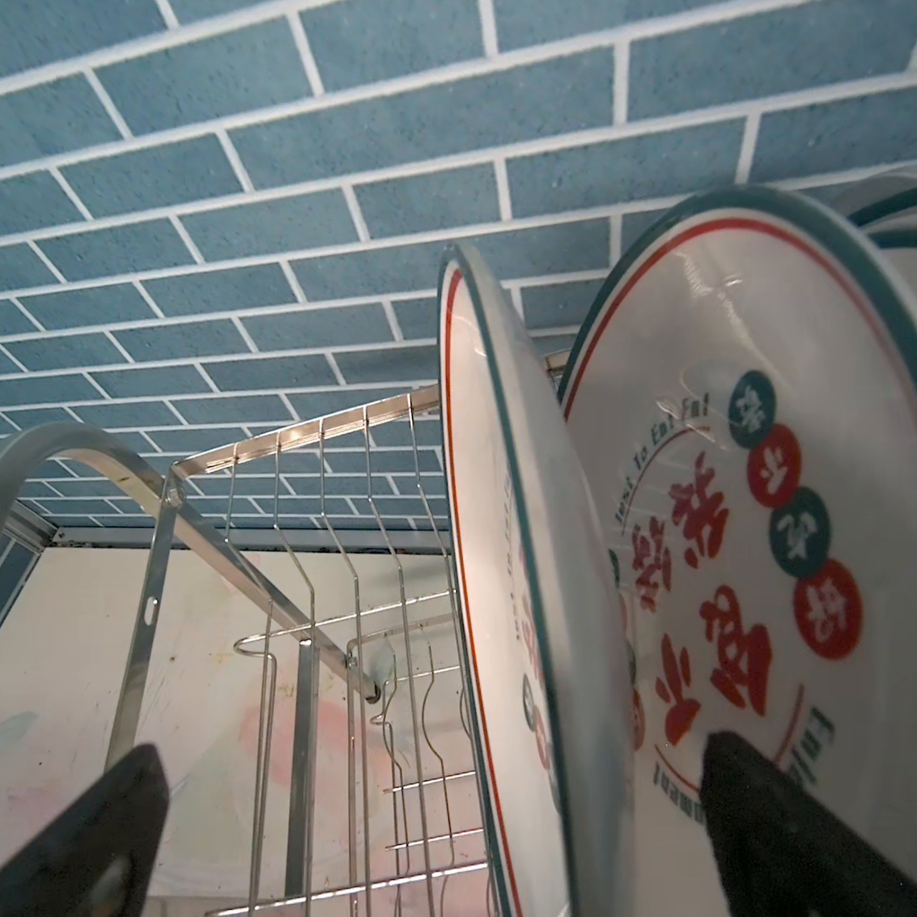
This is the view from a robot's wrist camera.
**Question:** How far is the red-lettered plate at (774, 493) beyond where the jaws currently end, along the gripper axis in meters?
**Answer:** 0.050 m

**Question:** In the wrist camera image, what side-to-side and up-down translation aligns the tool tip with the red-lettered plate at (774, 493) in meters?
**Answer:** 0.082 m to the right and 0.021 m up

